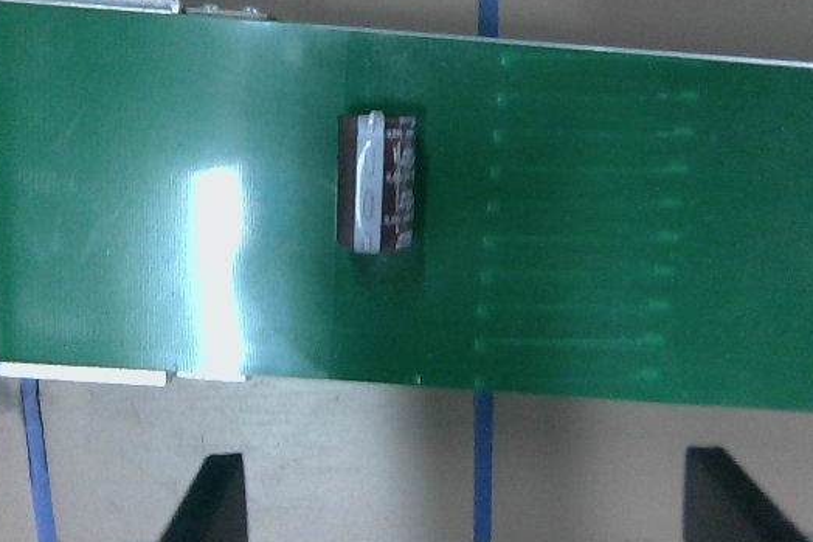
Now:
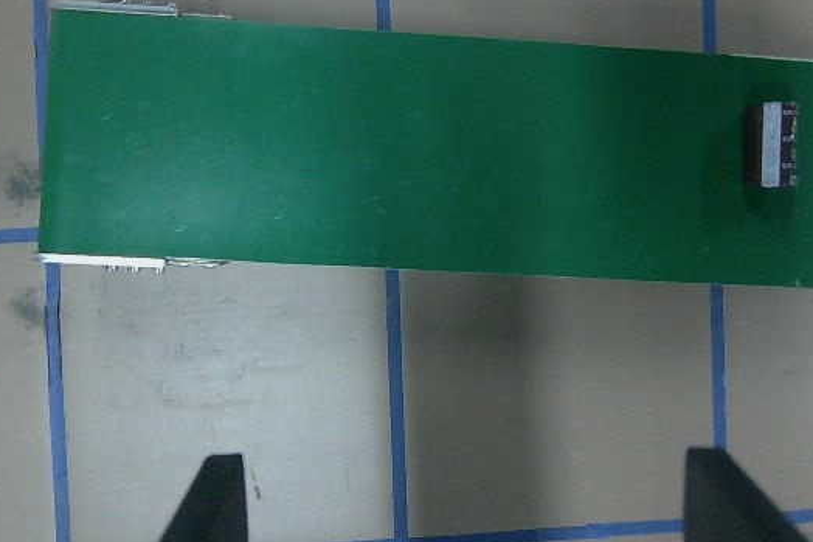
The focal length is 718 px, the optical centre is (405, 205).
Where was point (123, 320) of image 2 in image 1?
[123, 405]
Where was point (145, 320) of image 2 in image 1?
[151, 406]
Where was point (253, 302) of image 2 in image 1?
[295, 386]
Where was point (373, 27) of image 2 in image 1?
[468, 6]
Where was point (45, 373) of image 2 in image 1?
[26, 468]
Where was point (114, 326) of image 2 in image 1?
[111, 413]
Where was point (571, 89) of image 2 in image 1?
[785, 133]
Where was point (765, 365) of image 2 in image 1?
out of view
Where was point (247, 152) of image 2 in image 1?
[288, 224]
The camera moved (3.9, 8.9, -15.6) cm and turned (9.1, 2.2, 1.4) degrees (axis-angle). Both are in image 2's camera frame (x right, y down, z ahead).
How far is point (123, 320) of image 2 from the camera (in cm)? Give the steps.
In image 1: (123, 405)
Lens distortion: small
Corrected for the turn = (123, 405) rotated by (-9.1, -2.2, -1.4) degrees = (79, 547)
Shift in y = 547 - 320 = 227 px
Pixels from centre = 547 - 205 = 342 px
Depth = (focal length × move down - pixels from centre × move ahead) / shift = (718 × 8.9 - 342 × (-15.6)) / 227 = (6390.2 - (-5335.2)) / 227 = 11725.4 / 227 = 51.7 cm
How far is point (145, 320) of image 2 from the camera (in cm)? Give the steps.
In image 1: (151, 406)
Lens distortion: small
Corrected for the turn = (151, 406) rotated by (-9.1, -2.2, -1.4) degrees = (110, 547)
Shift in y = 547 - 320 = 227 px
Pixels from centre = 547 - 205 = 342 px
Depth = (focal length × move down - pixels from centre × move ahead) / shift = (718 × 8.9 - 342 × (-15.6)) / 227 = (6390.2 - (-5335.2)) / 227 = 11725.4 / 227 = 51.7 cm
